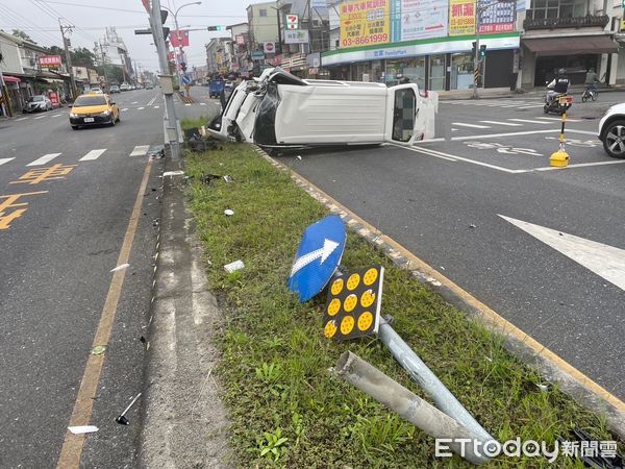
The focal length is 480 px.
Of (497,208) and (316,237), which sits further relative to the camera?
(497,208)

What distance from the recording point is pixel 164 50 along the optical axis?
11211 millimetres

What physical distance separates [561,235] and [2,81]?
41.8 meters

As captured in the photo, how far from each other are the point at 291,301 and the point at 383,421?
150 cm

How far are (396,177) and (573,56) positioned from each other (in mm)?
34521

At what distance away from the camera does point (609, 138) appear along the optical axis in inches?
380

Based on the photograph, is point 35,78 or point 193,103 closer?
point 193,103

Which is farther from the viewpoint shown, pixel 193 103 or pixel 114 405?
pixel 193 103

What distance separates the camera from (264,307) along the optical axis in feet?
12.3

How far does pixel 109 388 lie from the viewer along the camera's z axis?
315cm

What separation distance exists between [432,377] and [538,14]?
4173 centimetres

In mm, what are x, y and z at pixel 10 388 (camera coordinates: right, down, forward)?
(-2006, 1022, 3213)

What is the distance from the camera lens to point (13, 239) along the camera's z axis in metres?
6.37

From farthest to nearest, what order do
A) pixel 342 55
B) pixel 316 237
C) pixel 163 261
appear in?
pixel 342 55 → pixel 163 261 → pixel 316 237

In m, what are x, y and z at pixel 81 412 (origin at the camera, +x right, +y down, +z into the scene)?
(-1.40, 1.08, 2.94)

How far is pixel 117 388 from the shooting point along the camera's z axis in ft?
10.3

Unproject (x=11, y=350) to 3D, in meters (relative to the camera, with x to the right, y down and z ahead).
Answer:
(-2.28, 0.88, 3.66)

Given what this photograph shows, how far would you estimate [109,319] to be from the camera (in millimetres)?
4074

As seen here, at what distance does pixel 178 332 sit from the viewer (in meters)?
3.55

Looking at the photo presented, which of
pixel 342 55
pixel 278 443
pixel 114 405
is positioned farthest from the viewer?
pixel 342 55

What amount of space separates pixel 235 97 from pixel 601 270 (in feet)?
32.4

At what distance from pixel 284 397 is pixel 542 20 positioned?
39836 mm

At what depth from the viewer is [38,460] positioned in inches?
102
